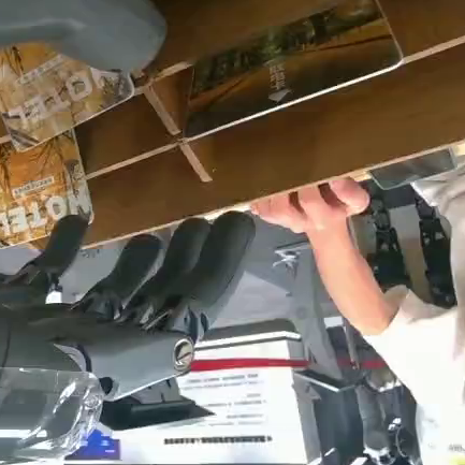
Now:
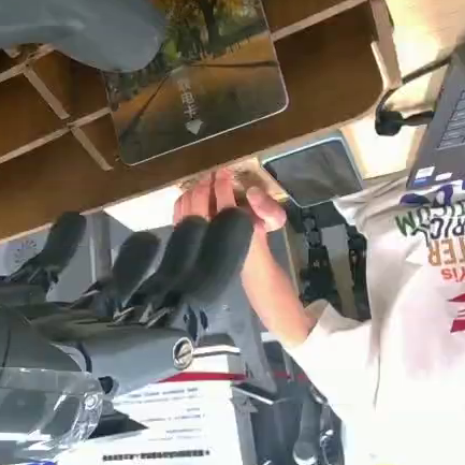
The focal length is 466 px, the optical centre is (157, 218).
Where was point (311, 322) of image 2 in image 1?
[393, 309]
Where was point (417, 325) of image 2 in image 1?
out of view
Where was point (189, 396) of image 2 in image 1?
[249, 382]
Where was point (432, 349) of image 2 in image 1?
out of view
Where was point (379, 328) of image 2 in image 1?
out of view
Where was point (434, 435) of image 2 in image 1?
out of view
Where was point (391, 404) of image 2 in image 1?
out of view
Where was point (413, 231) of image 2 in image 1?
out of view
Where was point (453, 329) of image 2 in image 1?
out of view
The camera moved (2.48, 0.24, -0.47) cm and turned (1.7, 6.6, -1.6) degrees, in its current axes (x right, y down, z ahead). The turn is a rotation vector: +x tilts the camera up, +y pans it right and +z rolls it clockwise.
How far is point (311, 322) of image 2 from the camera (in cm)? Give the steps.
Match in image 1: (393, 309)
Lens distortion: small
Without the rotation = (393, 309) rotated by (-1.7, -6.6, 1.6) degrees = (328, 324)
Disparity in x = 328 − 311 = 17 px
Pixels from centre = 328 − 157 = 171 px
Depth = (focal length × move right − pixels from centre × move ahead) / disparity = (466 × 2.48 − 171 × (-0.47)) / 17 = (1155.68 − (-80.37)) / 17 = 1236.05 / 17 = 72.7 cm
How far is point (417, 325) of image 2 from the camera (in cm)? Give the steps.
Match in image 1: out of view, so can't triangulate
Depth ≈ 71.2 cm
